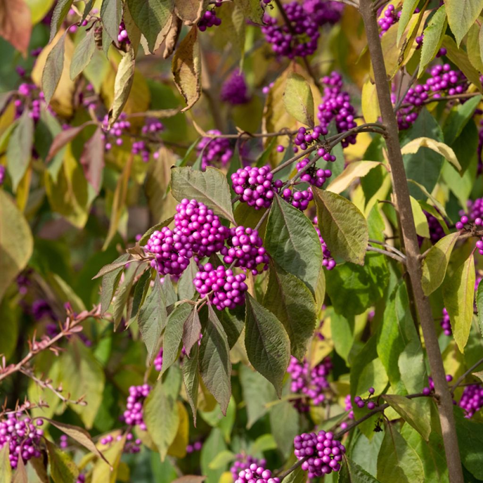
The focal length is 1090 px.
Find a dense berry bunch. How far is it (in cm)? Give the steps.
Location: (337, 107)
Endpoints: (328, 76), (346, 145)
Size in pixels = √((346 - 328)² + (145 - 76)²) = 71 px
Physical size ≈ 4.6 cm
Depth = focal length · physical size / size in pixels = 1090 · 4.6 / 71 = 70.6 cm
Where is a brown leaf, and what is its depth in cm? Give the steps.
Location: (187, 68)
Endpoints: (187, 110), (192, 27)
Size in pixels = √((192 - 187)² + (110 - 27)²) = 83 px
Physical size ≈ 4.4 cm
Depth = focal length · physical size / size in pixels = 1090 · 4.4 / 83 = 57.8 cm
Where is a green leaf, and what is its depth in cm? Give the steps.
Location: (216, 360)
Endpoints: (209, 303), (223, 414)
Size in pixels = √((223 - 209)² + (414 - 303)²) = 112 px
Physical size ≈ 5.3 cm
Depth = focal length · physical size / size in pixels = 1090 · 5.3 / 112 = 51.6 cm
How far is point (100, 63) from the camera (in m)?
0.906
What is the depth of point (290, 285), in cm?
52.4
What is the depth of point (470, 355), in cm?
70.2
